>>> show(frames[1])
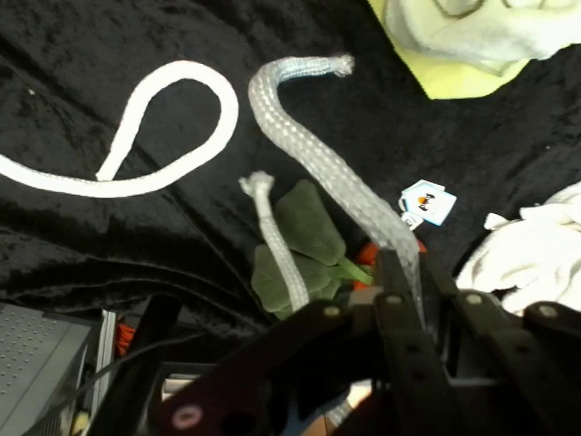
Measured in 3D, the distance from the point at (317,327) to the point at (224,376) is 2.8 cm.
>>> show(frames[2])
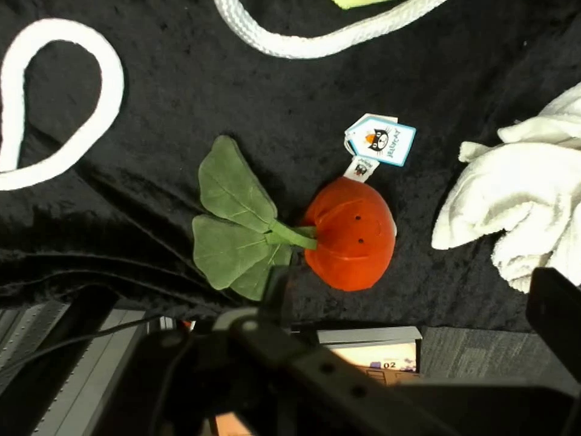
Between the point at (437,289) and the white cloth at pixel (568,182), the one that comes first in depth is the white cloth at pixel (568,182).
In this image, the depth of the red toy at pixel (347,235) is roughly 31.3 cm.
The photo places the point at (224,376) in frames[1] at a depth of 9.6 cm.
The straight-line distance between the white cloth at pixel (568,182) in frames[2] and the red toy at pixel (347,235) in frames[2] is 16.3 cm.
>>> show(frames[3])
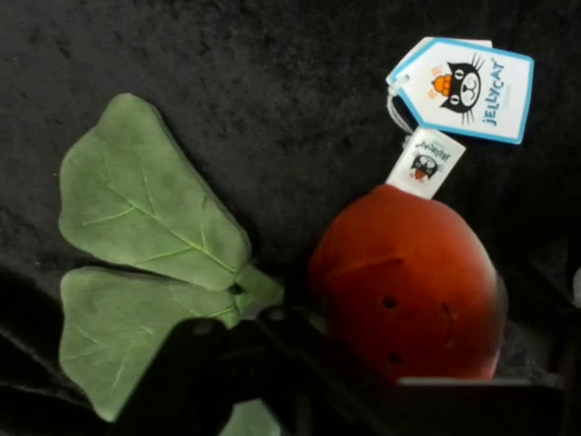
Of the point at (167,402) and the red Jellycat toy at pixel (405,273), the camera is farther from the red Jellycat toy at pixel (405,273).
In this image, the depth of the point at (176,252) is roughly 17.3 cm.
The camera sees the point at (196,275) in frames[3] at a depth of 17.4 cm.
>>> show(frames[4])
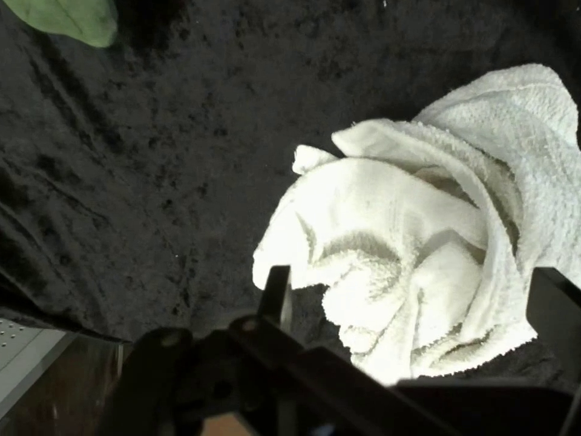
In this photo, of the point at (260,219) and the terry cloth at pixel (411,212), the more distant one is the point at (260,219).
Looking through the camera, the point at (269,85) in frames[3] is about 17.2 cm away.
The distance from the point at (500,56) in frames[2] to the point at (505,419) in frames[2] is 30.1 cm.
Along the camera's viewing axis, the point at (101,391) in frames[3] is 18.4 cm out.
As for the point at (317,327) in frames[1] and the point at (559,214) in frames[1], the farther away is the point at (559,214) in frames[1].
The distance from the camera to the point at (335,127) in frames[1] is 39.4 cm.
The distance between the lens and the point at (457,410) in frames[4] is 8.5 cm.
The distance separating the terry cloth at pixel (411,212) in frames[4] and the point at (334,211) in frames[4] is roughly 4.2 cm.
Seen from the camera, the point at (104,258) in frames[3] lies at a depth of 17.9 cm.
